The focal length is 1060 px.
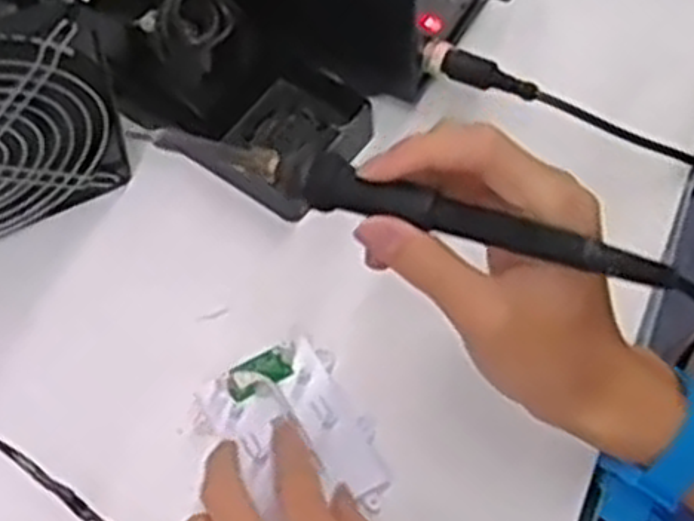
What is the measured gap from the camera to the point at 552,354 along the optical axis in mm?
408

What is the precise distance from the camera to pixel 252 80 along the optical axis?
1.769ft

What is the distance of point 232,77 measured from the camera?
53.3 cm

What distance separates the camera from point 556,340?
40.7cm

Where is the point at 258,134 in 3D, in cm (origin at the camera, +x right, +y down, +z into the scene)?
(-4.7, -6.6, 55.8)

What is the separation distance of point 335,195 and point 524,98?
0.579 ft

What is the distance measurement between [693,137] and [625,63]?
6.1 centimetres

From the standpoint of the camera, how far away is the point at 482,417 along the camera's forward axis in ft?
1.611

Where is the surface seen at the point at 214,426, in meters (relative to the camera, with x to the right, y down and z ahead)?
(-0.061, 0.075, 0.474)

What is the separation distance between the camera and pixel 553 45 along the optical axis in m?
0.600

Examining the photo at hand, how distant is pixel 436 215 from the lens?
1.286 ft

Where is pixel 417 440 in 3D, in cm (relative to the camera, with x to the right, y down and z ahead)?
(3.1, 8.2, 48.3)

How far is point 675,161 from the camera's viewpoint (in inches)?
21.25

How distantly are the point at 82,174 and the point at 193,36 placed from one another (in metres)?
0.086

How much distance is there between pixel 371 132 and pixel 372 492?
0.611 feet

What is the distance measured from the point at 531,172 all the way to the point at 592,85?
224 mm

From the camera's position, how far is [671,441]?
423 mm
